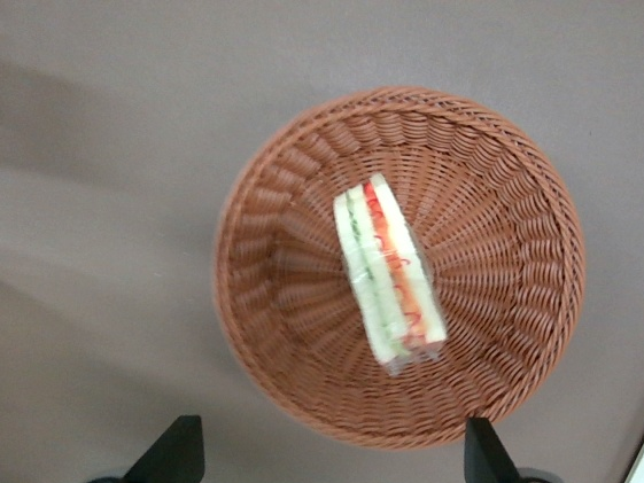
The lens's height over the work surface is 397 mm.
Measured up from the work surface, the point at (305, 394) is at 39 mm.
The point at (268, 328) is 26 mm above the work surface.
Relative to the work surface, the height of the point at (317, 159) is 26 mm.
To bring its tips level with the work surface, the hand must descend 250 mm.
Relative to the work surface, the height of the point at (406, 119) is 43 mm.
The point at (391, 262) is 94 mm above the work surface.
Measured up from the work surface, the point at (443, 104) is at 57 mm.
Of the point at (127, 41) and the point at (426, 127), the point at (426, 127) is higher.
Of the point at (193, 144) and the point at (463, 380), the point at (463, 380) is higher.
